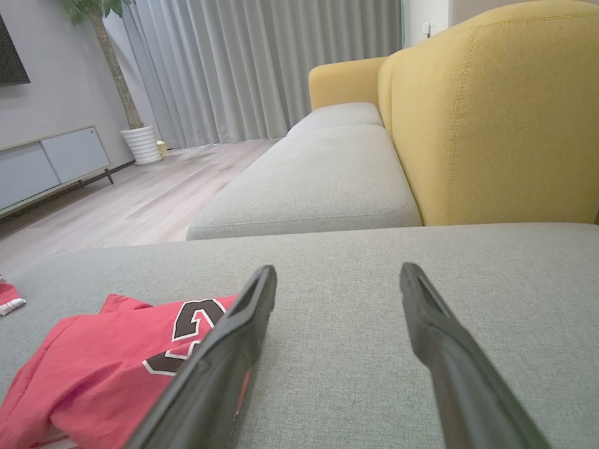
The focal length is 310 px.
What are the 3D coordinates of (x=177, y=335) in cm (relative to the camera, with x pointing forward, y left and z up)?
(27.2, 10.6, -9.7)

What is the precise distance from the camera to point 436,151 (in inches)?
22.82

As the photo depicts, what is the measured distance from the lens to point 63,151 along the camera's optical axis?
247.2cm

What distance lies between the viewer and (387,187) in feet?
2.427

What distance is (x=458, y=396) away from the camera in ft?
0.192

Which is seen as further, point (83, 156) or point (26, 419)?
point (83, 156)

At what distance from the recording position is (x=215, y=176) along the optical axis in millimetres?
2606

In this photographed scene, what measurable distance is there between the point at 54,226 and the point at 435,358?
8.417 feet

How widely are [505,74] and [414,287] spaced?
20.72 inches

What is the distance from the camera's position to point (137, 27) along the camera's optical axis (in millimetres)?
3729

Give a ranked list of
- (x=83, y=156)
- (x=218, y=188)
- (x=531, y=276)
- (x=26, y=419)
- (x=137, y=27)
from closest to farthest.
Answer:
(x=26, y=419) → (x=531, y=276) → (x=218, y=188) → (x=83, y=156) → (x=137, y=27)

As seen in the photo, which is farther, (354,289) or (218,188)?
(218,188)

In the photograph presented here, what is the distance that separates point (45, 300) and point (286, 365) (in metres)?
0.406

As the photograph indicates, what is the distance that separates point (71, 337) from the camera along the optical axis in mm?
304

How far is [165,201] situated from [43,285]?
172.4 centimetres

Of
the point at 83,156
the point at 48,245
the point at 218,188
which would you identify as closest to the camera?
the point at 48,245

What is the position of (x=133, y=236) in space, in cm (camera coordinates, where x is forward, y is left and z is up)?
(169.5, 85.9, -6.4)

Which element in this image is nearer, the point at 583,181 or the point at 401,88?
the point at 583,181

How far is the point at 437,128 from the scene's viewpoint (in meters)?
0.563

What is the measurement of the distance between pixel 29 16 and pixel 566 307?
383.4 centimetres

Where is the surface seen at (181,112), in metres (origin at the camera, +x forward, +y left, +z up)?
(4.057, 1.433, 1.370)

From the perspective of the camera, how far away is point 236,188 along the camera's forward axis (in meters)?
0.874

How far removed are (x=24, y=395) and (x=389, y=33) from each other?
3.898 meters
